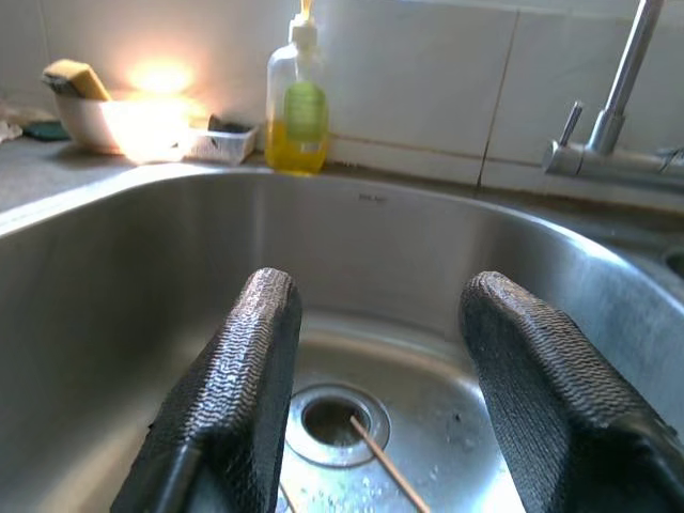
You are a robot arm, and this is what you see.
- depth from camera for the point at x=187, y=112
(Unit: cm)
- 53.2 centimetres
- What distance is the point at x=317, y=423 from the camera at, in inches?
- 16.6 inches
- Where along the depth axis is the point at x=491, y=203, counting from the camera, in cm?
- 45.4 centimetres
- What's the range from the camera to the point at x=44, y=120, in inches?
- 21.3 inches
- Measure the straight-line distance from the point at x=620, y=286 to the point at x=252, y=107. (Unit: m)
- 0.423 metres
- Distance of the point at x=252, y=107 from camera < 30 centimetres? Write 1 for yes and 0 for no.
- 0
